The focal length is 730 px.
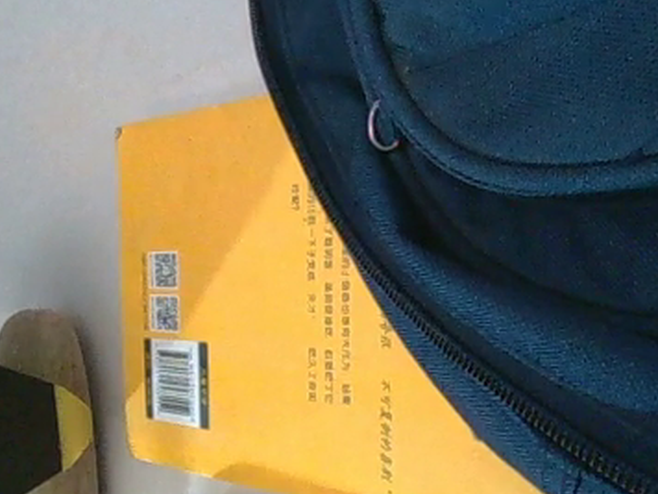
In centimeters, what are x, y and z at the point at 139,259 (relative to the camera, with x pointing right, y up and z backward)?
(-7.9, -0.6, -30.2)

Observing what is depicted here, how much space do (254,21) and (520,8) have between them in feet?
0.359

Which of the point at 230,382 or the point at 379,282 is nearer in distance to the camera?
the point at 379,282

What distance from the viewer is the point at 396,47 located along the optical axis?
0.517ft

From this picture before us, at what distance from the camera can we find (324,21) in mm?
207

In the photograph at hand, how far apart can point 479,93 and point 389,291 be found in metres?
0.047

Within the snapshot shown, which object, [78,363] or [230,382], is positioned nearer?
[230,382]

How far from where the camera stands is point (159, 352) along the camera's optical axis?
294 mm

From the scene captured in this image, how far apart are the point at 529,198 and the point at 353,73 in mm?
66

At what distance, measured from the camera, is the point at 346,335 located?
235 millimetres

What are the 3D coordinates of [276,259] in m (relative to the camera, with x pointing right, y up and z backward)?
(-0.018, -0.005, -0.255)

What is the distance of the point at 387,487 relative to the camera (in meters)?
0.224

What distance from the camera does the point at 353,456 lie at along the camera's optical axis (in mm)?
233

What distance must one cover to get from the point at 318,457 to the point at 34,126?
0.823 ft

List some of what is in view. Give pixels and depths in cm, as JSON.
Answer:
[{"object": "bag", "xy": [625, 145], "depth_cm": 12.6}]

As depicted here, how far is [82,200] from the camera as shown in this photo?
35.7cm

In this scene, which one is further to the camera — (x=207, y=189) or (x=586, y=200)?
(x=207, y=189)

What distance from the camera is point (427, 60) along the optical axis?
0.153 meters
